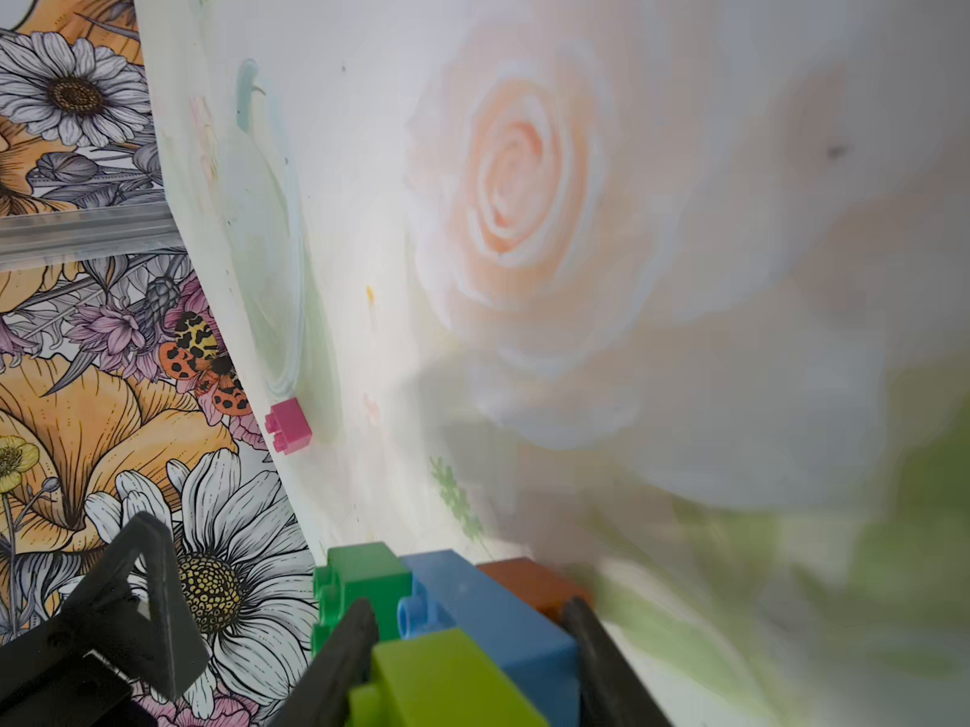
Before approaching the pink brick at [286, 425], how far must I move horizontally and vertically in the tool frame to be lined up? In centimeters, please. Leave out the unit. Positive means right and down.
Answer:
-14.0, 8.0
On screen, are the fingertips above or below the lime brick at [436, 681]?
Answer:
above
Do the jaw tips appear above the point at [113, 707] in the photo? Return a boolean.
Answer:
true
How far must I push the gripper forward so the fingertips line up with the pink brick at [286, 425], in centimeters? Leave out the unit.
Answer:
19.9
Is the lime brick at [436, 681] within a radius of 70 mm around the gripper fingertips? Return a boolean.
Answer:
true
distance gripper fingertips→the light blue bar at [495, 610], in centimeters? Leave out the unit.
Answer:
0.9
